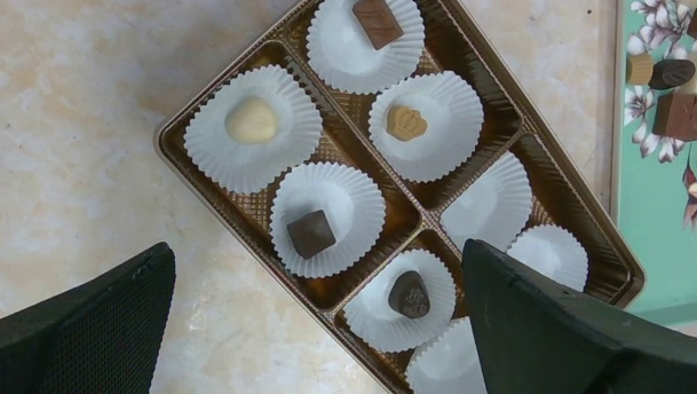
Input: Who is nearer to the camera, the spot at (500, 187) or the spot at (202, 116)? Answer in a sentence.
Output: That's the spot at (202, 116).
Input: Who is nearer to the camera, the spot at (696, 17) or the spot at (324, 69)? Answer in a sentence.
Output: That's the spot at (324, 69).
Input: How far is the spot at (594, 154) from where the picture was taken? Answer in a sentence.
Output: That's 42.6 cm.
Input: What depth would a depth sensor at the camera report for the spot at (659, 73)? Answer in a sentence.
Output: Its depth is about 41.7 cm.
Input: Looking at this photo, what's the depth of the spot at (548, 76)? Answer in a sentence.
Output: Its depth is about 40.3 cm.
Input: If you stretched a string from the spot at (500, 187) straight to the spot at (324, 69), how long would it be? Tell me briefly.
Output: About 15.9 cm, straight-line.
